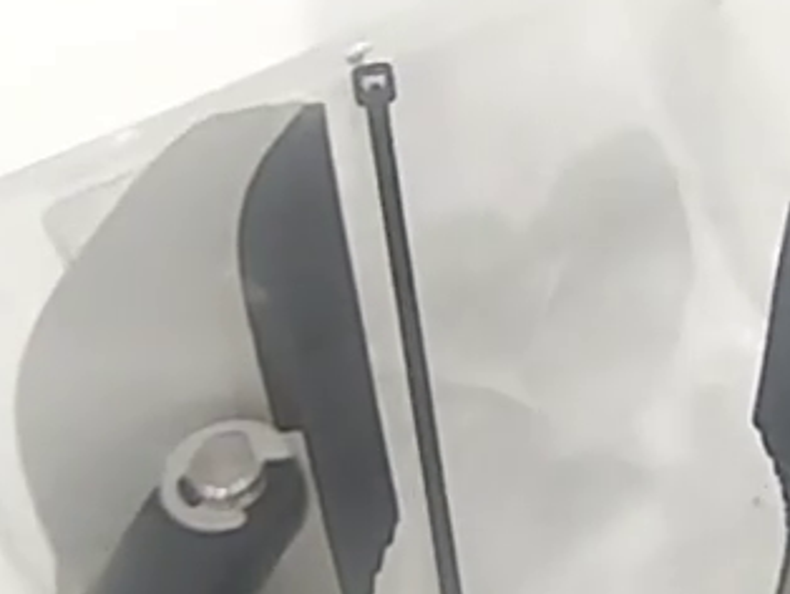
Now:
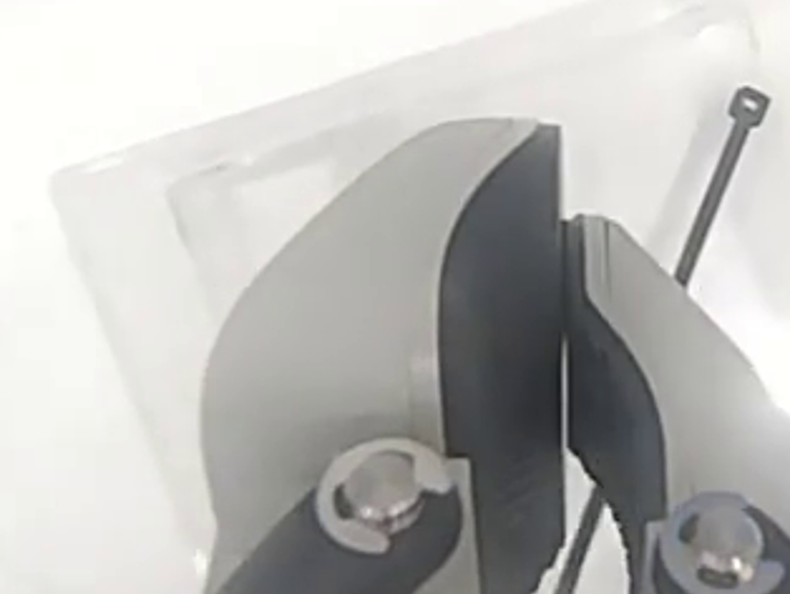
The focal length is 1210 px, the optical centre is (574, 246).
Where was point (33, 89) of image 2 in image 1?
out of view
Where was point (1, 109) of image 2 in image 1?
out of view
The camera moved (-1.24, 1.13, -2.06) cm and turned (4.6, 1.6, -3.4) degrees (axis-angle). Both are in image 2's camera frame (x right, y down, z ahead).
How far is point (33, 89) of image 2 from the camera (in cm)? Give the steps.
In image 1: out of view, so can't triangulate
Depth: about 16.6 cm
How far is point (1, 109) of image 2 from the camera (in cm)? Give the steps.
In image 1: out of view, so can't triangulate
Depth: about 16.5 cm
